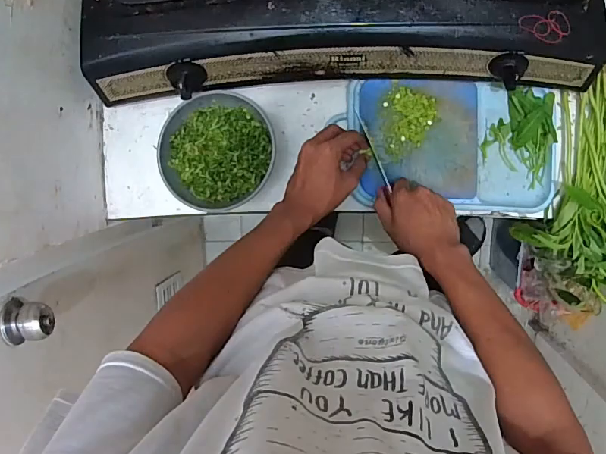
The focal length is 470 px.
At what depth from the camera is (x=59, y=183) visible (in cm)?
57.1

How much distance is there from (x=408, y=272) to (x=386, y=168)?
0.647 ft

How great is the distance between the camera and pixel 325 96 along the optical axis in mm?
659

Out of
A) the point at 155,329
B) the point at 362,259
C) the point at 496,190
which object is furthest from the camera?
the point at 496,190

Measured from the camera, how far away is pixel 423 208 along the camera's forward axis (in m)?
0.560

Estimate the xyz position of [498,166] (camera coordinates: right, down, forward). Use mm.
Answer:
(285, -98, 646)

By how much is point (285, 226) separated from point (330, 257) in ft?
0.264

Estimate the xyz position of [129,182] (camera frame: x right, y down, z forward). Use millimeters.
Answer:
(-271, -76, 697)

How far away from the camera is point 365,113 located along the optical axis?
2.088 ft

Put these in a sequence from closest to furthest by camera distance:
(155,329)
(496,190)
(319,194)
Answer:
(155,329)
(319,194)
(496,190)

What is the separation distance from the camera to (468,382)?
1.230ft

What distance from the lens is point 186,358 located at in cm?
38.7

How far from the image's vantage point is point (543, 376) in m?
0.379

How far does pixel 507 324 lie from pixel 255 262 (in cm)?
26.3

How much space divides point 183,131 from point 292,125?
0.154 meters

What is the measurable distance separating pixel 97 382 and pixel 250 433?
0.453ft

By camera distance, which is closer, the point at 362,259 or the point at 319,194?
the point at 362,259

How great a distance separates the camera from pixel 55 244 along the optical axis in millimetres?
567

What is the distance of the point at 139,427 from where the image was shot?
268 millimetres

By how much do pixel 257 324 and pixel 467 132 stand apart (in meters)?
0.413

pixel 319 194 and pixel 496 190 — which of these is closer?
pixel 319 194

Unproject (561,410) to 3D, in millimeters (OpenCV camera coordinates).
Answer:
(235, 158, 351)

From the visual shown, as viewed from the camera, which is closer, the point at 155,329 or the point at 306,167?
the point at 155,329
